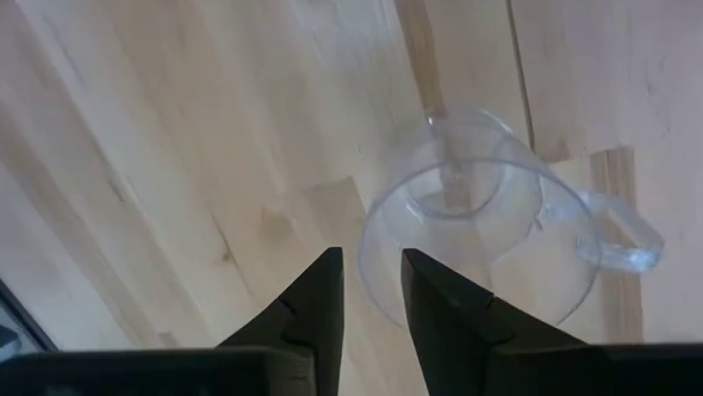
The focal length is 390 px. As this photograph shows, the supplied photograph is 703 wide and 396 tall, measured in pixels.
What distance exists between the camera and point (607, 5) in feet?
0.52

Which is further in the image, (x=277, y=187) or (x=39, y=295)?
(x=39, y=295)

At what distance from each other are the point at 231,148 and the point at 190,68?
44mm

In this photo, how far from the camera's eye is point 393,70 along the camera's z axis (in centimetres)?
17.9

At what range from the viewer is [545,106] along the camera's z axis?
17.7cm

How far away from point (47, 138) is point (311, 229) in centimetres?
16.3

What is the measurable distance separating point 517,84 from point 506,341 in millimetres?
145

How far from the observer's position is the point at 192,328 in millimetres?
270

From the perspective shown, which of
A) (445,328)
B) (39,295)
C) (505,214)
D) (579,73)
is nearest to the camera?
(445,328)

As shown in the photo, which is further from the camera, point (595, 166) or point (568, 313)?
point (568, 313)

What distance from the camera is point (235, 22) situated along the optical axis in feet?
0.59

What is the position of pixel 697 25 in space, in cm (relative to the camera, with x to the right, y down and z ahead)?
(13.9, -6.9, 15.6)

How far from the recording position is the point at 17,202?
0.798 ft

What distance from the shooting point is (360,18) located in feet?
0.56

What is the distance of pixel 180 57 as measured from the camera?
0.19 metres

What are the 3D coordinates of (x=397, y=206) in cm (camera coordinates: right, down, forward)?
(2.5, 0.5, 20.8)

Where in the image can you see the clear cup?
(490, 241)

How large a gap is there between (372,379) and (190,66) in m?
0.23
